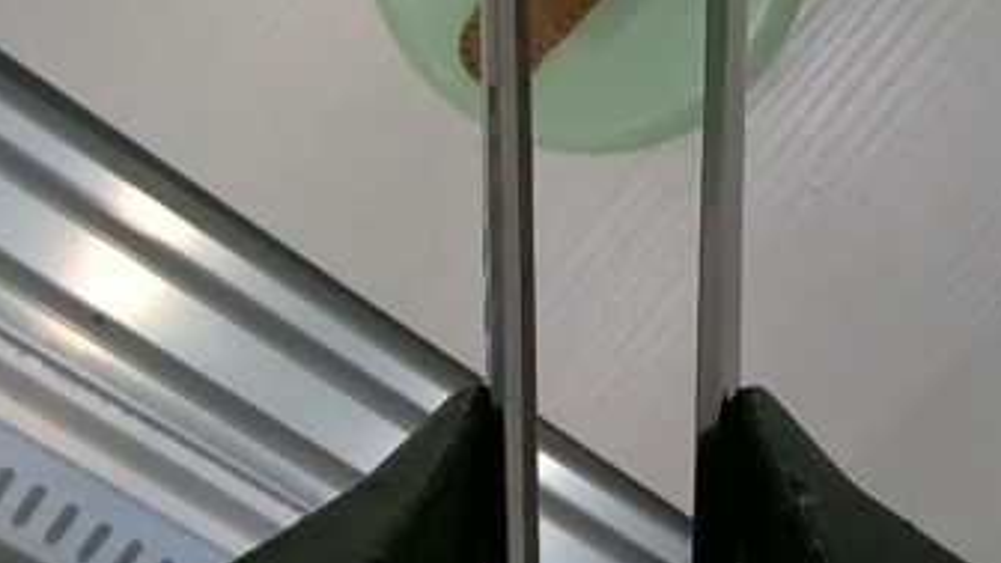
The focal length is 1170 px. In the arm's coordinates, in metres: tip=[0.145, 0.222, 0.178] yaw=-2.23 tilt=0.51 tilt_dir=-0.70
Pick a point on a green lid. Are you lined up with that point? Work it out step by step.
Green lid: pixel (621, 87)
Where the gripper would land: (602, 107)
Offset right in the image: about 0.005 m
Offset up in the image: about 0.005 m
Image right, in the arm's axes = (cos(yaw), sin(yaw)) = (cos(-2.23), sin(-2.23)) = (-0.612, -0.790)
Image up, in the arm's axes = (-sin(yaw), cos(yaw)) = (0.790, -0.612)
Move = offset right * image right + offset up * image up = 0.005 * (-0.612, -0.790) + 0.005 * (0.790, -0.612) = (0.001, -0.007) m
Goal = tip + move = (0.145, 0.222) + (0.001, -0.007) = (0.146, 0.215) m
Length of the move = sqrt(0.001^2 + (-0.007)^2) = 0.007 m
Lined up (within 0.02 m)? 0.007 < 0.02, so yes
